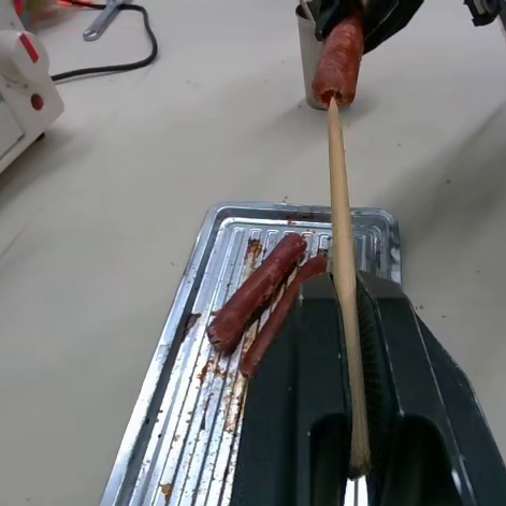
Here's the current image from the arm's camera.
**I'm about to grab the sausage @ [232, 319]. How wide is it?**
About 1.8 centimeters

